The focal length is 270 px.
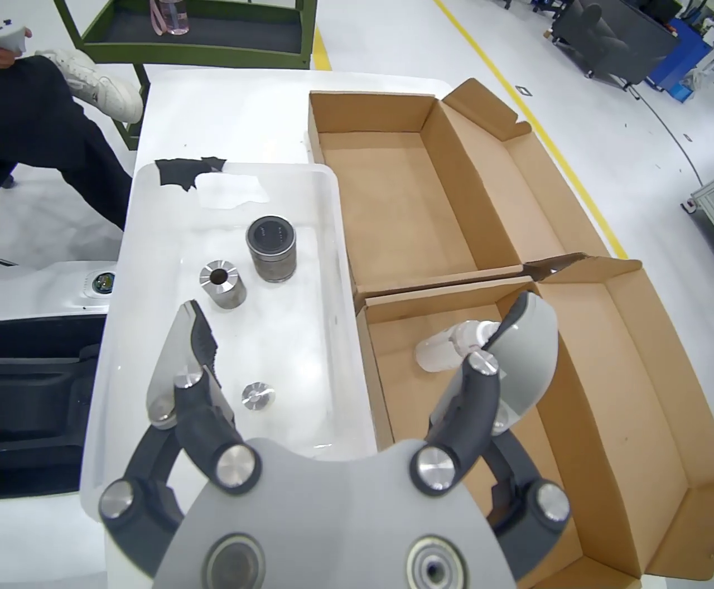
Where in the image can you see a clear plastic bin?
(140,235)

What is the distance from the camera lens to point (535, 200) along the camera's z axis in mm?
468

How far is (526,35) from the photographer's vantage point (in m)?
2.240

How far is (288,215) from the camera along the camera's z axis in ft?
1.138

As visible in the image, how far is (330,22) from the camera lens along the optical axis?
5.609ft

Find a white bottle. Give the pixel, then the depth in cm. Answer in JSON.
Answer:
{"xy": [443, 348], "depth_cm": 25.6}

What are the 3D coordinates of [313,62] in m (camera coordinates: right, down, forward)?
(-0.204, -1.253, 1.490)

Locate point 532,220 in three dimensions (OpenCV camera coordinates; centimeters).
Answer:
(28.8, -9.4, 40.8)

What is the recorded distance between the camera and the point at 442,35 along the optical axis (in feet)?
6.209

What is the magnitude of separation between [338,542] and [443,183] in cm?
46.3

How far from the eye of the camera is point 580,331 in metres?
0.304

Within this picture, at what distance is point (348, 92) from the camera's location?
389 millimetres

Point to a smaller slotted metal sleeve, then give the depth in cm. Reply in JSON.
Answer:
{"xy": [223, 284], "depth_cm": 26.9}

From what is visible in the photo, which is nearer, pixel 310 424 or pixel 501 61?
pixel 310 424

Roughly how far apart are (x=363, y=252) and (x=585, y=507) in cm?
38.8

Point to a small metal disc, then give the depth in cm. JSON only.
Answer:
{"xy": [257, 395], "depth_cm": 23.5}

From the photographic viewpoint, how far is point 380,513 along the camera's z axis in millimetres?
50

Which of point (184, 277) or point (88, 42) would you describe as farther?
point (88, 42)

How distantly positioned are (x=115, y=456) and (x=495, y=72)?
257.6 cm

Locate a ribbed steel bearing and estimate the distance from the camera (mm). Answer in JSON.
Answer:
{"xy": [271, 247], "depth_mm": 274}

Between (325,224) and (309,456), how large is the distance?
0.252m
